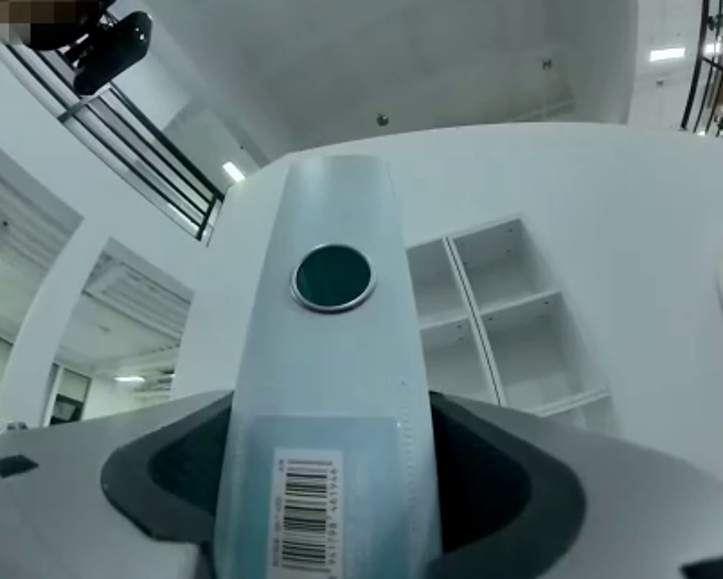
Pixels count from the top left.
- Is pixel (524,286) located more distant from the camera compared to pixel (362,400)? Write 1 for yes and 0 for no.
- 1
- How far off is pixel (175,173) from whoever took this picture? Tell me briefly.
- Somewhere near 82.0 inches.
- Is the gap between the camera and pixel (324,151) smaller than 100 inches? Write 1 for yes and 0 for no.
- 1
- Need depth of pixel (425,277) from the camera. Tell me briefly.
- Close to 45.7 inches.
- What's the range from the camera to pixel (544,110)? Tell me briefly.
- 156.3 inches, roughly.
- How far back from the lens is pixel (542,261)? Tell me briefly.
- Estimated at 31.6 inches.
